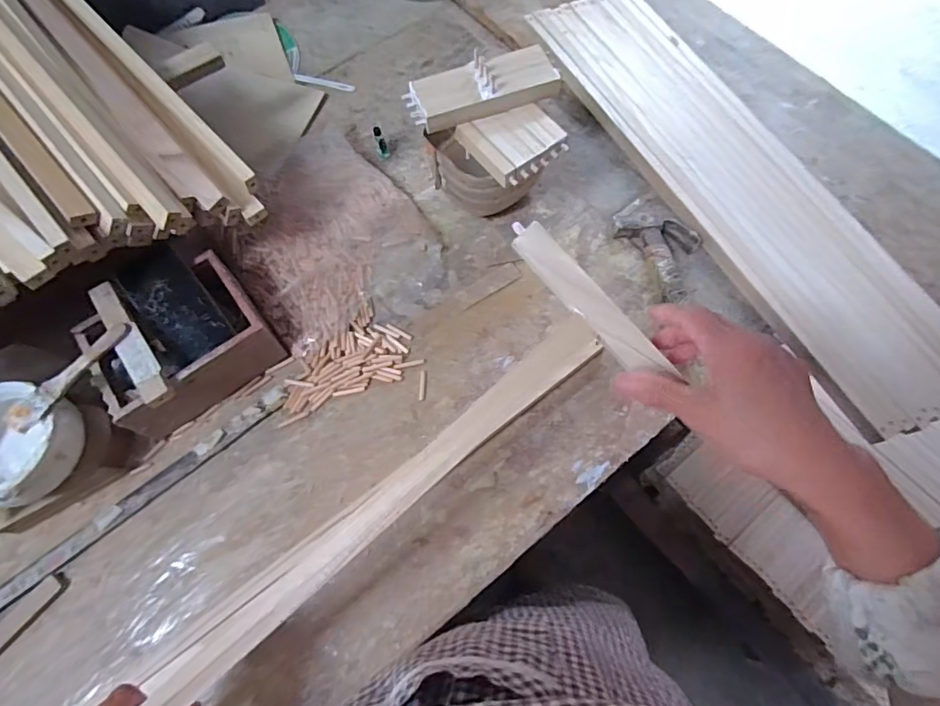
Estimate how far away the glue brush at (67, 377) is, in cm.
53.2
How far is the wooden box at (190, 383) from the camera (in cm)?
60.6
